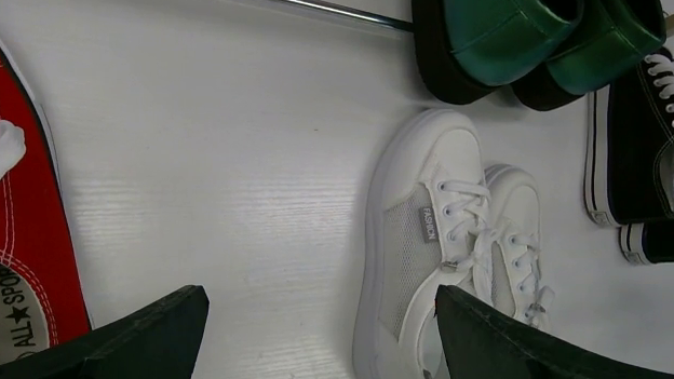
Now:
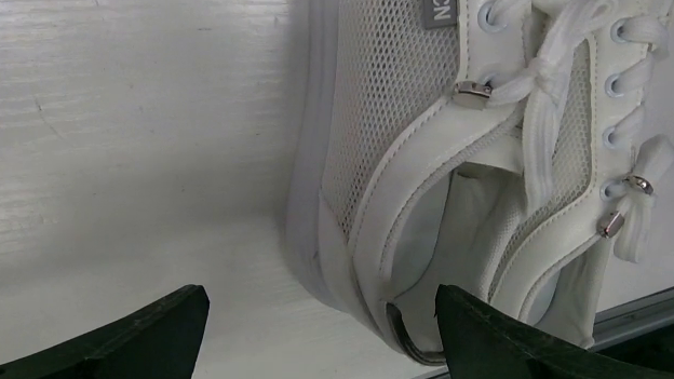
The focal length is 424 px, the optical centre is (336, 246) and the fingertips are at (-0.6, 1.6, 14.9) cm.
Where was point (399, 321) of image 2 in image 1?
out of view
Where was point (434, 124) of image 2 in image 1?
[434, 280]
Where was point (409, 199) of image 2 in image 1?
[428, 314]
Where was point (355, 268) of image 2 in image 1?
[403, 355]
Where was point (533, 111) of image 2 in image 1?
[476, 272]
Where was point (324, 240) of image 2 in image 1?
[383, 345]
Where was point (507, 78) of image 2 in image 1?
[463, 259]
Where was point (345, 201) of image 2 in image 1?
[394, 321]
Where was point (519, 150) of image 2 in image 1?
[474, 292]
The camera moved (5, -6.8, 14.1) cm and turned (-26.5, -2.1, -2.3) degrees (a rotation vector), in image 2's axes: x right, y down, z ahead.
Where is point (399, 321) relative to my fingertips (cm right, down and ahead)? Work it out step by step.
In image 1: out of view, so can't triangulate
Depth ≈ 15.0 cm
Right of the camera = (x − centre x) × depth / focal length = (399 − 336) × 15.0 / 424 = 2.2 cm
Down from the camera = (y − centre y) × depth / focal length = (321 − 246) × 15.0 / 424 = 2.7 cm
From the fingertips = (right, down, depth) − fingertips = (2.2, 2.7, 15.0) − (-0.6, 1.6, 14.9) = (2.8, 1.1, 0.1) cm
Between the fingers? maybe
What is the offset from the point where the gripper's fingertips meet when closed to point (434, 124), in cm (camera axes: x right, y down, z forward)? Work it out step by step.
In image 1: (434, 280)
Lens distortion: small
With the camera's turn undone = (434, 280) rotated by (26.5, 2.1, 2.3) degrees = (461, 80)
Shift in y = 80 − 124 = -44 px
Pixels from centre = 80 − 246 = -166 px
Depth = (focal length × move down − pixels from centre × move ahead) / shift = (424 × (-6.8) − (-166) × 14.1) / (-44) = (-2883.2 − (-2340.6)) / (-44) = -542.6 / (-44) = 12.3 cm
Right of the camera = (x − centre x) × depth / focal length = (434 − 336) × 12.3 / 424 = 2.8 cm
Down from the camera = (y − centre y) × depth / focal length = (124 − 246) × 12.3 / 424 = -3.5 cm
From the fingertips = (right, down, depth) − fingertips = (2.8, -3.5, 12.3) − (-0.6, 1.6, 14.9) = (3.4, -5.1, -2.6) cm
Between the fingers? no
